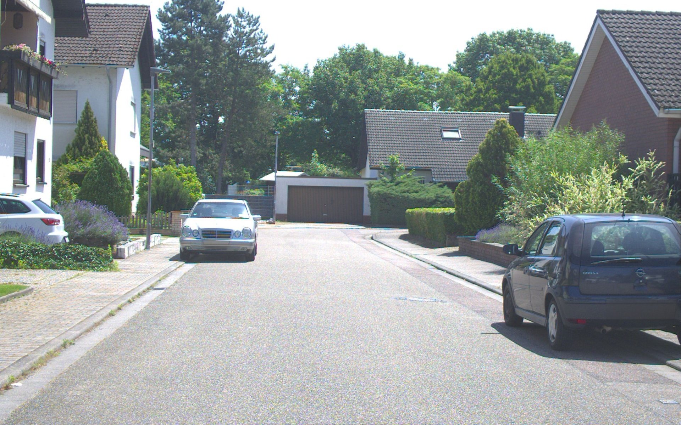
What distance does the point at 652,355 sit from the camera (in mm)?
12604

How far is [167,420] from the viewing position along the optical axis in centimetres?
797

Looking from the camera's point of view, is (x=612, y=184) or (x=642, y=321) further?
(x=612, y=184)

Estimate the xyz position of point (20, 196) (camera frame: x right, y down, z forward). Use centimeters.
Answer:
(-661, -25, 2528)

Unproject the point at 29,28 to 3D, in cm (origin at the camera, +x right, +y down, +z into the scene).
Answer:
(-823, -476, 3239)

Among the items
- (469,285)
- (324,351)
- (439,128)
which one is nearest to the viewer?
(324,351)

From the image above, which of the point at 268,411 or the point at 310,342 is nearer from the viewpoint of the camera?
the point at 268,411

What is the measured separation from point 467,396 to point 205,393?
1984mm

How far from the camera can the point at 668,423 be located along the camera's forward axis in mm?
8439

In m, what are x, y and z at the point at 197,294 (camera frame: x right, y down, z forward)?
(-2.09, 1.26, 17.99)

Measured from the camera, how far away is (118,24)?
4993cm

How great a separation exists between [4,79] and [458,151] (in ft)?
151

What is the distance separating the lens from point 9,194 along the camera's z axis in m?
25.3

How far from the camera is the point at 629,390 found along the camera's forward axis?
989 centimetres

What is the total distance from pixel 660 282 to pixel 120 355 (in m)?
5.41

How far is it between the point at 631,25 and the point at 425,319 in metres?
17.8

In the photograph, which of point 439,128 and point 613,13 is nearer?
point 613,13

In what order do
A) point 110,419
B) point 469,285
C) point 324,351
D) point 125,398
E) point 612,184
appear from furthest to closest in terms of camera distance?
point 612,184 → point 469,285 → point 324,351 → point 125,398 → point 110,419

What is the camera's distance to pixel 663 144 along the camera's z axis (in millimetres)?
27887

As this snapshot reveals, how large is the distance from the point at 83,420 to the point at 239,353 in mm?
3498

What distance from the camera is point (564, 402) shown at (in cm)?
910

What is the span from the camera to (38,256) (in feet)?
76.2

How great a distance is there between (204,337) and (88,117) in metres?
36.1
